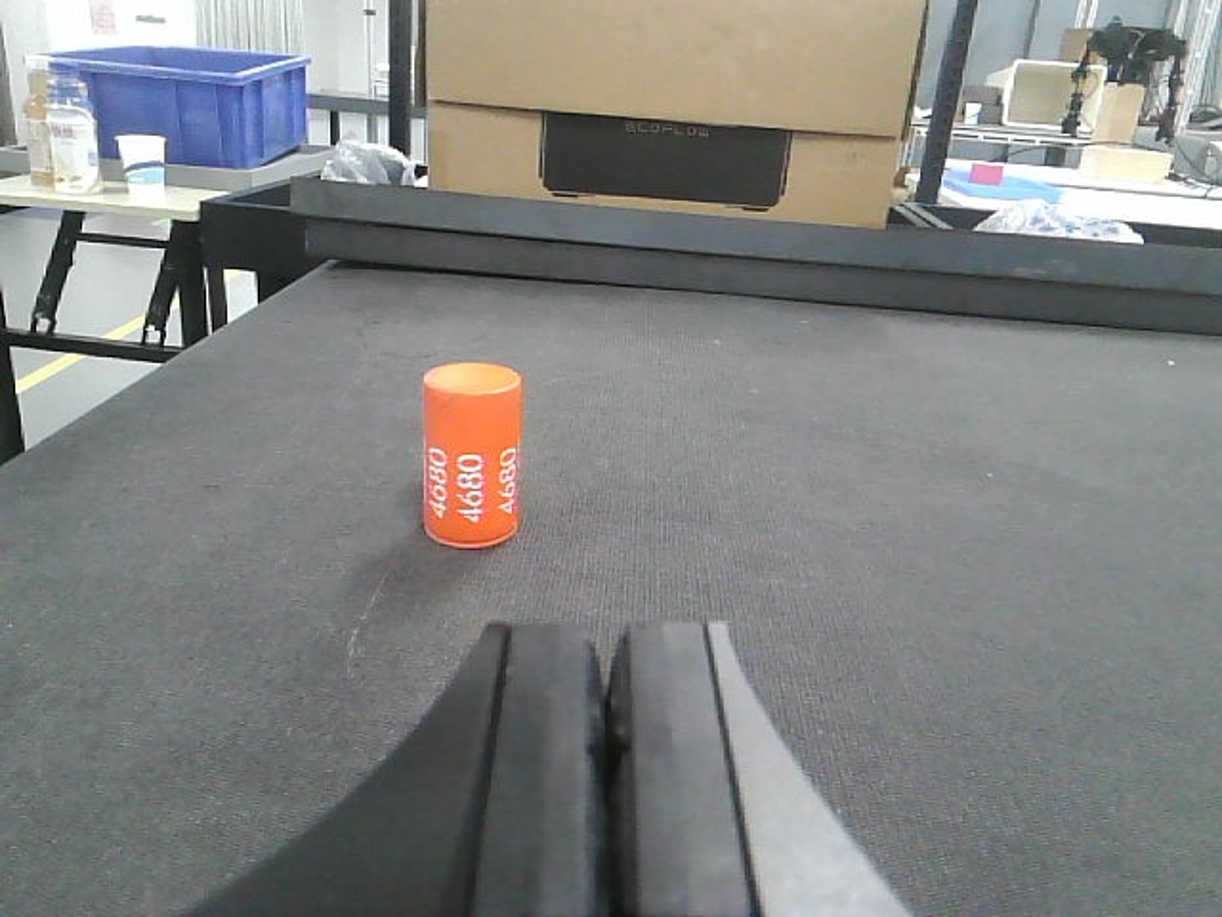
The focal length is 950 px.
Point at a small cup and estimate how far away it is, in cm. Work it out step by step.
Location: (142, 157)
Opposite edges: (141, 134), (141, 199)
Apparent size = 199 - 134 = 65 px
Actual size ≈ 10.0 cm
Distance = focal length * actual size / apparent size = 950 * 10.0 / 65 = 146.2 cm
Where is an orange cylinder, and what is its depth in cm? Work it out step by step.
Location: (470, 453)
Opposite edges: (473, 363), (473, 549)
Apparent size = 549 - 363 = 186 px
Actual size ≈ 8.8 cm
Distance = focal length * actual size / apparent size = 950 * 8.8 / 186 = 44.9 cm
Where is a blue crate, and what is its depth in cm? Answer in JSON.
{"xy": [182, 102], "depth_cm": 152.2}
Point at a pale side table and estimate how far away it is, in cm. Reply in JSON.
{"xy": [113, 197], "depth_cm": 143.4}
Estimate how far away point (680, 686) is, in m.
0.096
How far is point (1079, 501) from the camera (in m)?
0.557
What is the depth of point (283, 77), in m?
1.744
